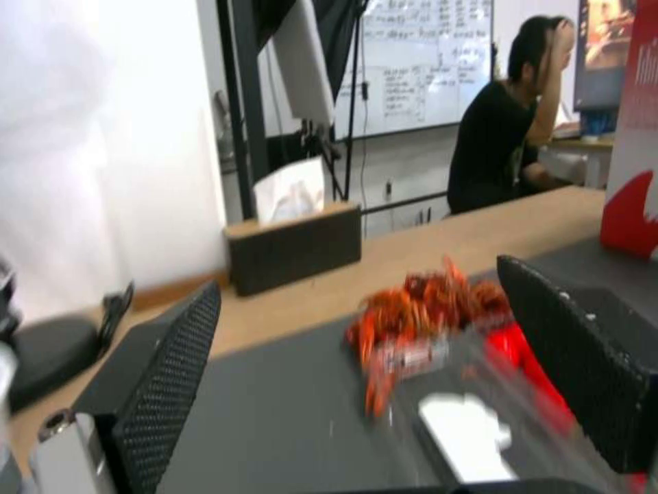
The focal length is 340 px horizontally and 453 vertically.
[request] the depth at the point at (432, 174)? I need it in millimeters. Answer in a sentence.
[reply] The point at (432, 174) has a depth from the camera of 3144 millimeters.
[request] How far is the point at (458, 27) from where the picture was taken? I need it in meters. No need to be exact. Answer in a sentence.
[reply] In this image, the depth of the point at (458, 27) is roughly 2.70 meters.
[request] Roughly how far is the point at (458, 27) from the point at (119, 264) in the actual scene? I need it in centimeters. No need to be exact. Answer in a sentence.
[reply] The segment joining the point at (458, 27) and the point at (119, 264) has a length of 291 centimeters.
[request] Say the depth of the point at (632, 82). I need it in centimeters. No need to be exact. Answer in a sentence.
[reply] The point at (632, 82) is at a depth of 46 centimeters.
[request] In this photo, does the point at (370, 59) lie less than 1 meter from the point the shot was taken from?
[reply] No.
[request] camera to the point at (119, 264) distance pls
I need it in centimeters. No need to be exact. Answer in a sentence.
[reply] Looking through the camera, the point at (119, 264) is about 55 centimeters away.
